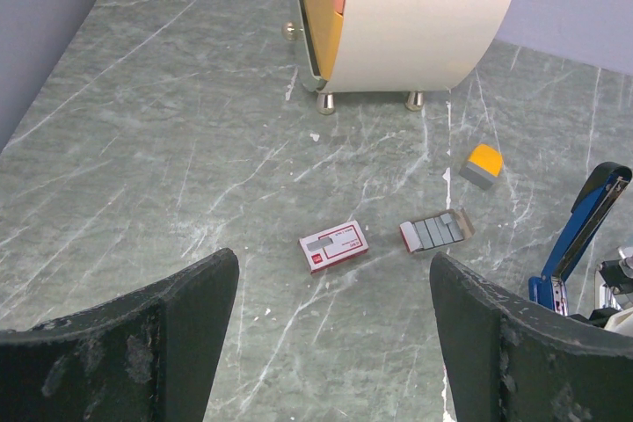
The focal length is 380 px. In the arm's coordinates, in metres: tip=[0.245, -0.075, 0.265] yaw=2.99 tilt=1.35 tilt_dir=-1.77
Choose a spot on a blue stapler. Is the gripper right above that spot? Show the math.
Blue stapler: at (608, 179)
Going straight down, the gripper lands at: (288, 341)
Error right in the picture ≈ 0.294 m
Error up in the picture ≈ 0.146 m
Picture right, in the arm's axes = (cos(yaw), sin(yaw)) = (cos(2.99), sin(2.99)) = (-0.989, 0.151)
Picture up, in the arm's axes = (-sin(yaw), cos(yaw)) = (-0.151, -0.989)
Move = error right × picture right + error up × picture up = 0.294 × (-0.989, 0.151) + 0.146 × (-0.151, -0.989) = (-0.313, -0.100) m
New position = tip + move = (0.245, -0.075) + (-0.313, -0.100) = (-0.068, -0.175) m
Distance to move = √((-0.313)² + (-0.100)²) = 0.329 m
Lined up (within 0.02 m)? 0.329 ≥ 0.02, so no
